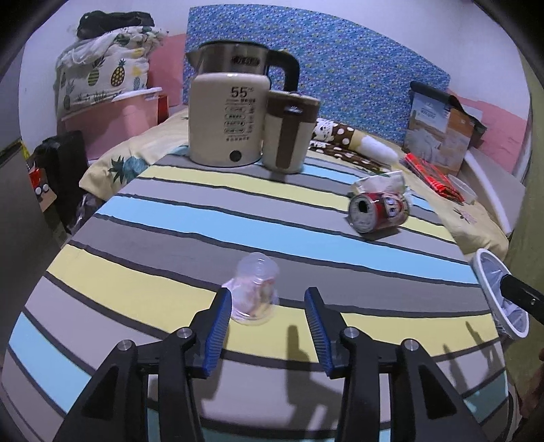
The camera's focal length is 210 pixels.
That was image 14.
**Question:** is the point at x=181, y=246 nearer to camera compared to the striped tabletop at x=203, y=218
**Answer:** Yep

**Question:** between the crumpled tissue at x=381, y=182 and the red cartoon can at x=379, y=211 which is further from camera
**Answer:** crumpled tissue

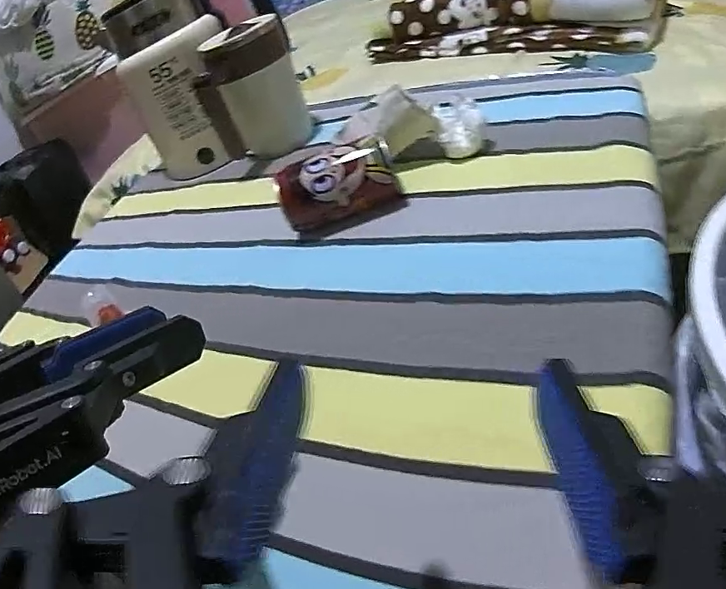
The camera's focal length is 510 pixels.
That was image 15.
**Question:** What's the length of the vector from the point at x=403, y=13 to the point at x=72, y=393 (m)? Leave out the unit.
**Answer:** 0.836

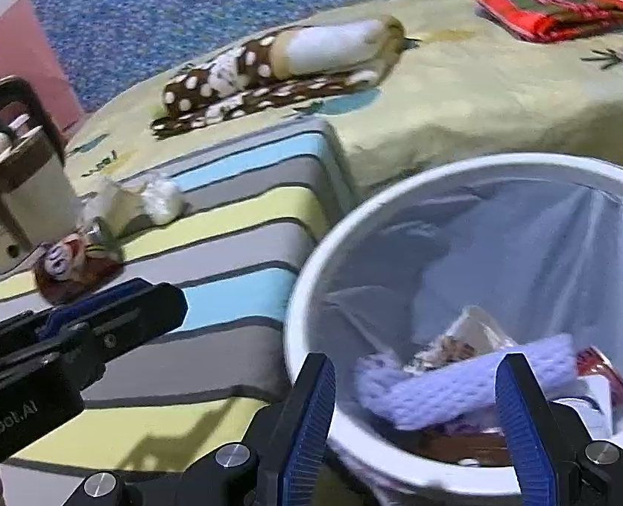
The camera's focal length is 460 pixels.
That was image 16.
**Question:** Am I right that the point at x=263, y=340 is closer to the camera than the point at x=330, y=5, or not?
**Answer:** Yep

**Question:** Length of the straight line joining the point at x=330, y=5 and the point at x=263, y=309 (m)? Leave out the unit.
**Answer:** 1.333

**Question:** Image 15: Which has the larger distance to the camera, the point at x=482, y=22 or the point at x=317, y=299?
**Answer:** point at x=482, y=22

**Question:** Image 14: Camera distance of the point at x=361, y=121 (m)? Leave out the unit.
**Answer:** 1.192

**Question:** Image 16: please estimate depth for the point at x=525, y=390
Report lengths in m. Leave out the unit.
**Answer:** 0.092

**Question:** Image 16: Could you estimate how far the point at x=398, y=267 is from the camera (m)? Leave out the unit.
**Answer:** 0.335

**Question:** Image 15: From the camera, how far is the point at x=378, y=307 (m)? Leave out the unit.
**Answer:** 0.298

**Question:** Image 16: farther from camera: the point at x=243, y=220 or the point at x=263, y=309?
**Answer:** point at x=243, y=220

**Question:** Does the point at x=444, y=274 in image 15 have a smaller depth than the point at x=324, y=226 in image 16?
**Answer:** Yep

